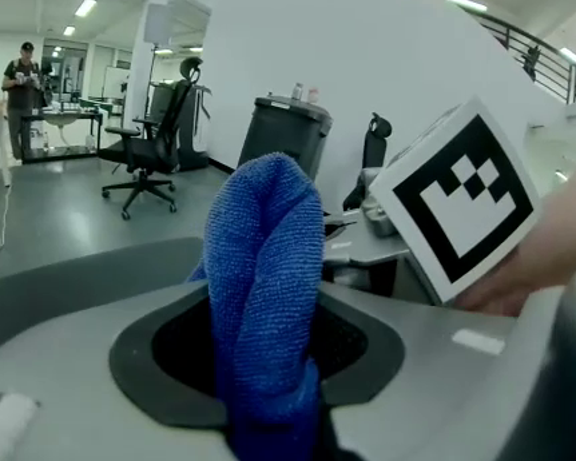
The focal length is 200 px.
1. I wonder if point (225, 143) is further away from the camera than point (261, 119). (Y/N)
Y.
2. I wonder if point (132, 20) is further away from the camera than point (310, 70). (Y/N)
Y.
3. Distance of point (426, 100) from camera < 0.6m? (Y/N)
N.
